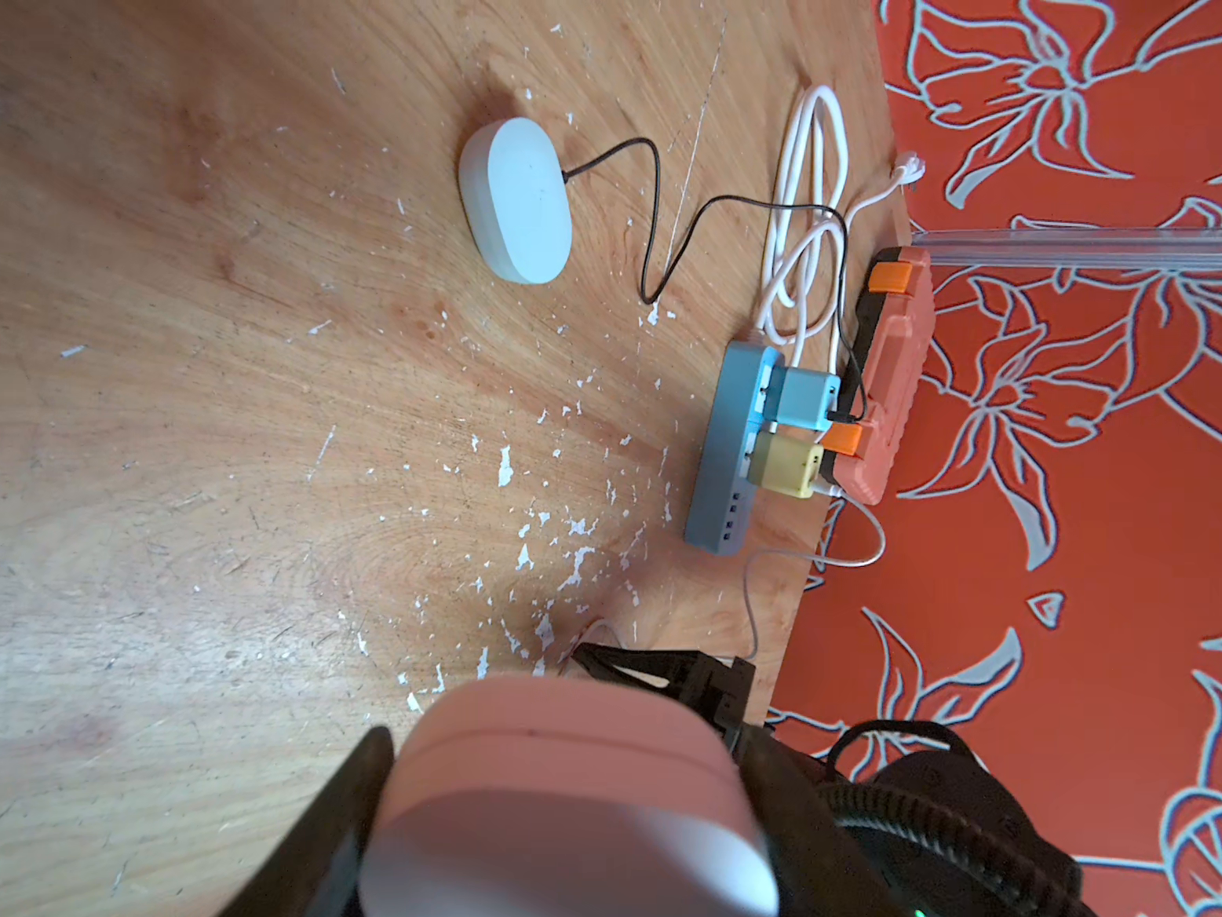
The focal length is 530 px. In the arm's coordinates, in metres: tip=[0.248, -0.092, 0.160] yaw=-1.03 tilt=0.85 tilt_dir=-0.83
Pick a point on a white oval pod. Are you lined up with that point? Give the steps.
White oval pod: pixel (519, 194)
Spot straight below the gripper: (259, 519)
Error right in the picture ≈ 0.104 m
Error up in the picture ≈ 0.105 m
Picture right, in the arm's axes = (cos(yaw), sin(yaw)) = (cos(-1.03), sin(-1.03)) = (0.515, -0.857)
Picture up, in the arm's axes = (-sin(yaw), cos(yaw)) = (0.857, 0.515)
Move = error right × picture right + error up × picture up = 0.104 × (0.515, -0.857) + 0.105 × (0.857, 0.515) = (0.144, -0.035) m
Goal = tip + move = (0.248, -0.092) + (0.144, -0.035) = (0.392, -0.127) m
Length of the move = √(0.144² + (-0.035)²) = 0.148 m
Lined up (within 0.02 m)? 0.148 ≥ 0.02, so no
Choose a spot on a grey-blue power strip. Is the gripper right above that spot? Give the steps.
Grey-blue power strip: pixel (715, 473)
Spot straight below the gripper: (259, 519)
Error right in the picture ≈ 0.317 m
Error up in the picture ≈ -0.065 m (measured in the arm's xy plane; from this camera angle, the point appears above the landing spot)
Picture right, in the arm's axes = (cos(yaw), sin(yaw)) = (cos(-1.03), sin(-1.03)) = (0.515, -0.857)
Picture up, in the arm's axes = (-sin(yaw), cos(yaw)) = (0.857, 0.515)
Move = error right × picture right + error up × picture up = 0.317 × (0.515, -0.857) + (-0.065) × (0.857, 0.515) = (0.108, -0.305) m
Goal = tip + move = (0.248, -0.092) + (0.108, -0.305) = (0.356, -0.397) m
Length of the move = √(0.108² + (-0.305)²) = 0.324 m
Lined up (within 0.02 m)? 0.324 ≥ 0.02, so no
